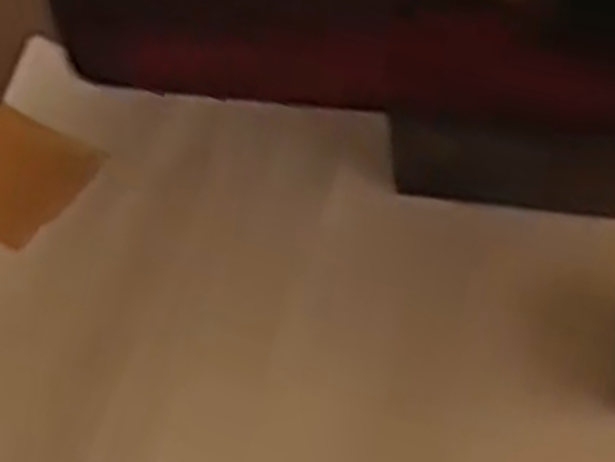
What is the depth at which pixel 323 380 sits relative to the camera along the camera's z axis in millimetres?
333

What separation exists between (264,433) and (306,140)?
0.12m

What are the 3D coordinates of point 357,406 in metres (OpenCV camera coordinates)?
(0.014, 0.047, 0.326)

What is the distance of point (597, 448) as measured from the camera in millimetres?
306

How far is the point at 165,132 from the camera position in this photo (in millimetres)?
417

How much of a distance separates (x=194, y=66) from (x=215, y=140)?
0.187 ft

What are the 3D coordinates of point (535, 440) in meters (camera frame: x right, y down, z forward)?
(0.059, 0.055, 0.311)

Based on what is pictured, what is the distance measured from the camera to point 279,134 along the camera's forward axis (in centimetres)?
40.9

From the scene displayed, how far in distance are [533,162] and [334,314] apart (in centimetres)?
7.3

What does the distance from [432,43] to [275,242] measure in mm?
78

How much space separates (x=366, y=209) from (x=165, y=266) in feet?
0.21

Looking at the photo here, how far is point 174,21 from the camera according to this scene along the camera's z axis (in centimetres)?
35.5

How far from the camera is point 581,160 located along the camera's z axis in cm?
35.0

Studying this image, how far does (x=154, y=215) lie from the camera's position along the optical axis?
0.39 metres

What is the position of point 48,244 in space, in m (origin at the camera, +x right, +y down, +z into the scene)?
(-0.081, 0.005, 0.387)

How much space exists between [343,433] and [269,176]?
108 mm

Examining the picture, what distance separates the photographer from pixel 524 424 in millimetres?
315

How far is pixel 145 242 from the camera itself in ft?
1.26
